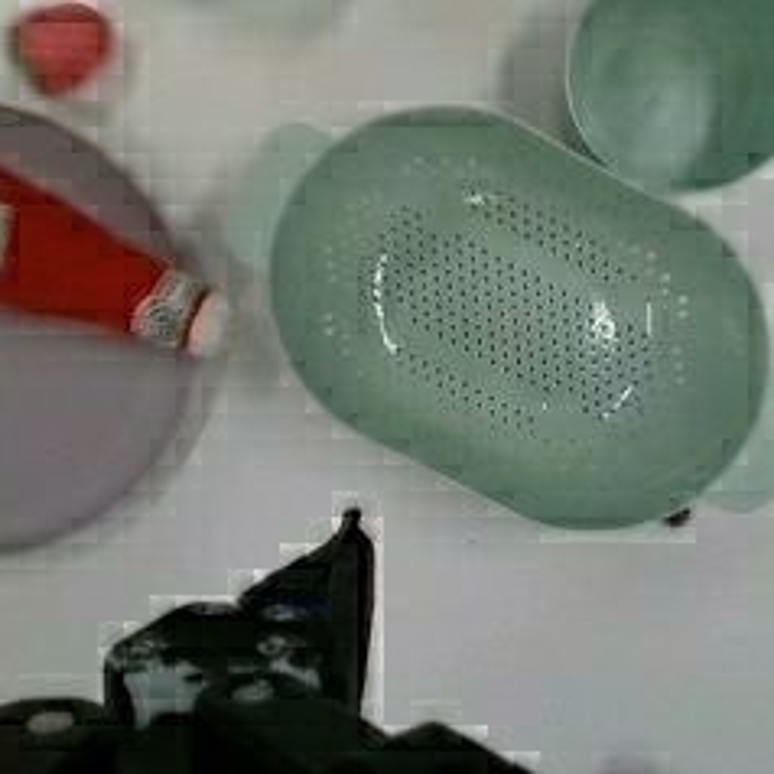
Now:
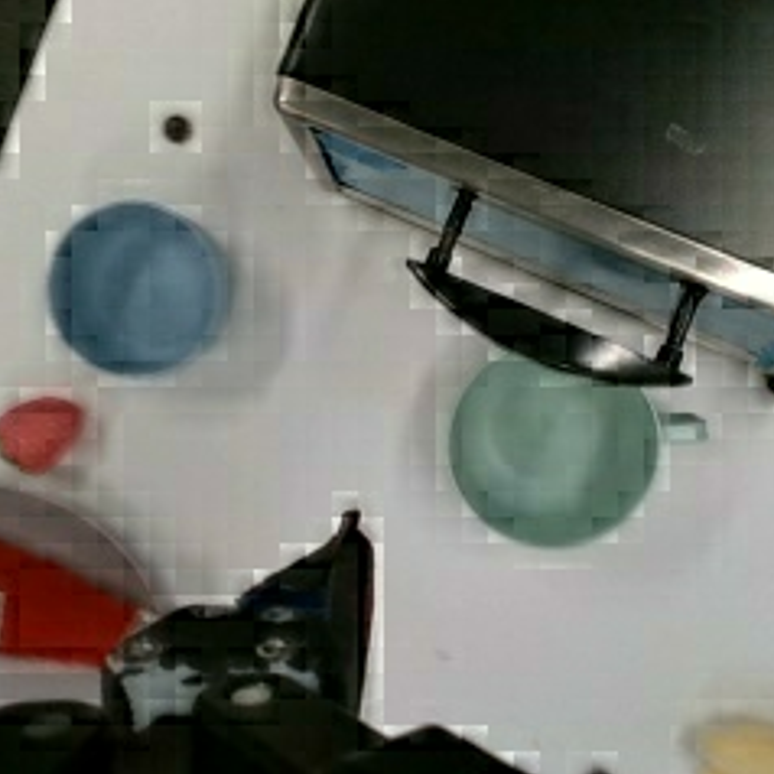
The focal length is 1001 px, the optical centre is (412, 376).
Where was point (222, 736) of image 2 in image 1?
on the gripper
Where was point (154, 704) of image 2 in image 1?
on the gripper
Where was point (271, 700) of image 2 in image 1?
on the gripper
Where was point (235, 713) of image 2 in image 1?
on the gripper
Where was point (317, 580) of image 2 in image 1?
on the gripper
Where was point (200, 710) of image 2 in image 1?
on the gripper
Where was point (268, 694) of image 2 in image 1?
on the gripper
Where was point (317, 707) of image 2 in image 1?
on the gripper
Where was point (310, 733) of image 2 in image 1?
on the gripper
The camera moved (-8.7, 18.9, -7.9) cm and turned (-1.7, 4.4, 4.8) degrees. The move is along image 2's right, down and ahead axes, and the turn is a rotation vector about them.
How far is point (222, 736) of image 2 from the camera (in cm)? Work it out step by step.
Same point in image 1: it moves with the camera, so can't triangulate
Depth by eye ≈ 9.8 cm
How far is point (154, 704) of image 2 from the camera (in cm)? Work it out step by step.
Same point in image 1: it moves with the camera, so can't triangulate
Depth by eye ≈ 10.4 cm
